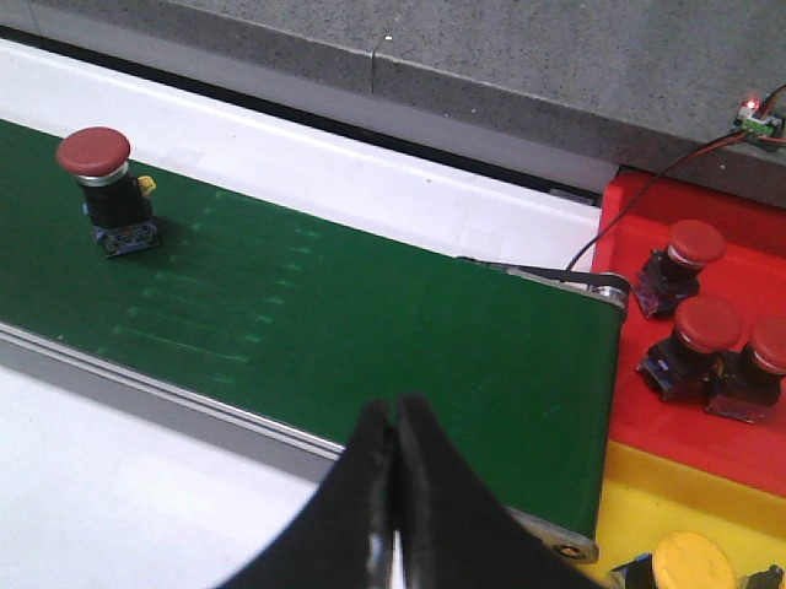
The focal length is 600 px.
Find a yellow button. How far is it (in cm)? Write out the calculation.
Position in the image: (685, 561)
Edges: (652, 560), (727, 560)
Apparent span = 727 - 652 = 75 px
True span ~ 3.5 cm
Depth = focal length * true span / apparent span = 600 * 3.5 / 75 = 28.0 cm
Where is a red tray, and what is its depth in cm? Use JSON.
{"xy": [743, 453], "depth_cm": 39.7}
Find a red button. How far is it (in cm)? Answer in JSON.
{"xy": [96, 150], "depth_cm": 33.3}
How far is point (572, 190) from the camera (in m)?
0.543
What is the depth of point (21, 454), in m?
0.370
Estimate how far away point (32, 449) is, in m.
0.372
